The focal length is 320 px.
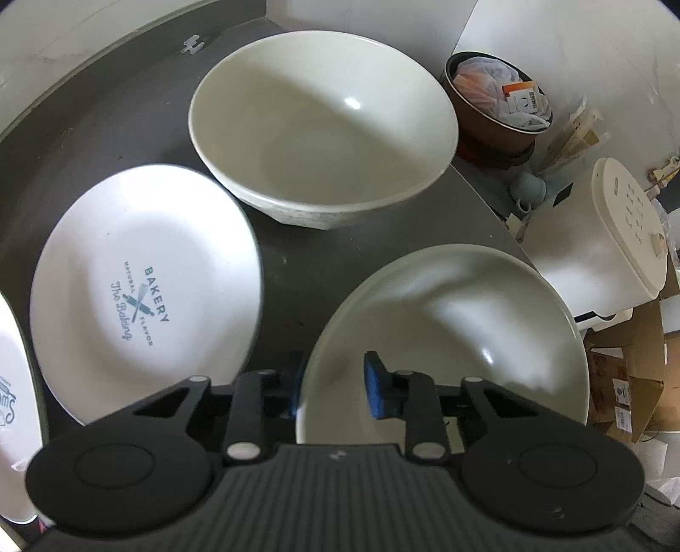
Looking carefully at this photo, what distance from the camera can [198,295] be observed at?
177mm

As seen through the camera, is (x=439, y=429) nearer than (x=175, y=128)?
Yes

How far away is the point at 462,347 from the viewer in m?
0.176

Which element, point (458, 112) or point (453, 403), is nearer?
point (453, 403)

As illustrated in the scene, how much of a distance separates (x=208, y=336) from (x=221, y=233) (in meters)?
0.060

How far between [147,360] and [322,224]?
0.435 ft

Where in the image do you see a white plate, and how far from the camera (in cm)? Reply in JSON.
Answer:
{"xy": [145, 293], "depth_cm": 17.4}

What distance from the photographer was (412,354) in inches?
6.93

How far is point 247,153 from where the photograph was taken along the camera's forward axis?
0.186 meters

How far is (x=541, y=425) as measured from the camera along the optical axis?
0.201ft

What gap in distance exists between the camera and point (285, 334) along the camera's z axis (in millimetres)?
186

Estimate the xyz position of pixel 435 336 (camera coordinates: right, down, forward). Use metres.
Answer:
(0.057, 0.030, 0.177)

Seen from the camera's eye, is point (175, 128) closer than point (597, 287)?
Yes

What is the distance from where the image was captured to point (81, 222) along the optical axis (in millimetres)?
162

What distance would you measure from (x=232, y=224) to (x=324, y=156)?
0.307 feet

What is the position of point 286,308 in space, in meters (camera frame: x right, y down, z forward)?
(-0.031, 0.014, 0.190)

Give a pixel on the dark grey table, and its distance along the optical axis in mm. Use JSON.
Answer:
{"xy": [298, 272], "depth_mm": 197}

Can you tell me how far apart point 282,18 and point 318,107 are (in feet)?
0.797

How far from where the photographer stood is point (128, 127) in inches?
8.33
